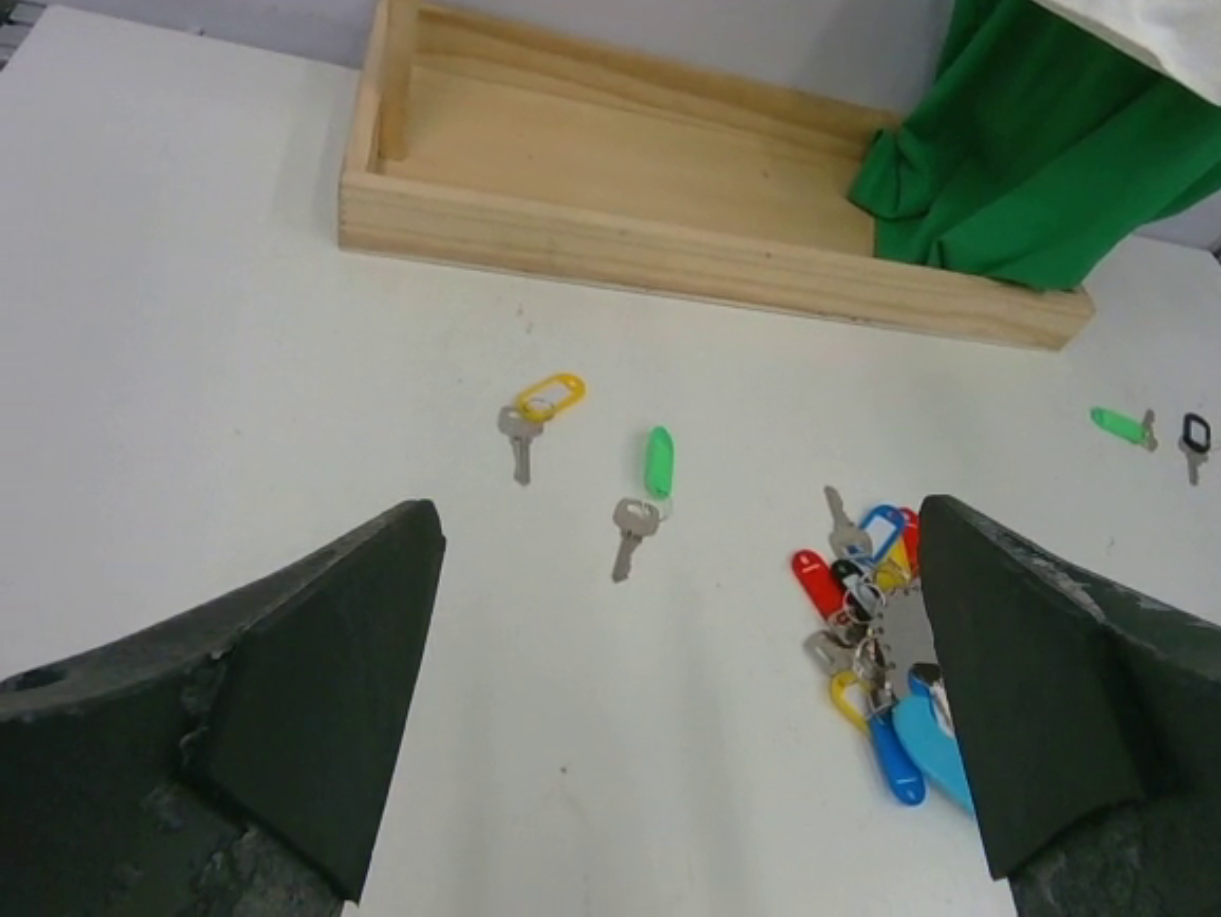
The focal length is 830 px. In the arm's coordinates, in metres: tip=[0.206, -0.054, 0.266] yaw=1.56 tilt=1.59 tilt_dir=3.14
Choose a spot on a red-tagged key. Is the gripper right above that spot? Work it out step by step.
Red-tagged key: pixel (824, 590)
Going straight down, the gripper lands at: (486, 848)
Gap right in the picture ≈ 0.167 m
Gap up in the picture ≈ 0.142 m
Picture right, in the arm's axes = (cos(yaw), sin(yaw)) = (cos(1.56), sin(1.56)) = (0.011, 1.000)
Picture up, in the arm's axes = (-sin(yaw), cos(yaw)) = (-1.000, 0.011)
Move = gap right × picture right + gap up × picture up = 0.167 × (0.011, 1.000) + 0.142 × (-1.000, 0.011) = (-0.140, 0.169) m
Goal = tip + move = (0.206, -0.054) + (-0.140, 0.169) = (0.066, 0.115) m
Distance to move = √((-0.140)² + 0.169²) = 0.219 m
Lined up (within 0.02 m)? 0.219 ≥ 0.02, so no
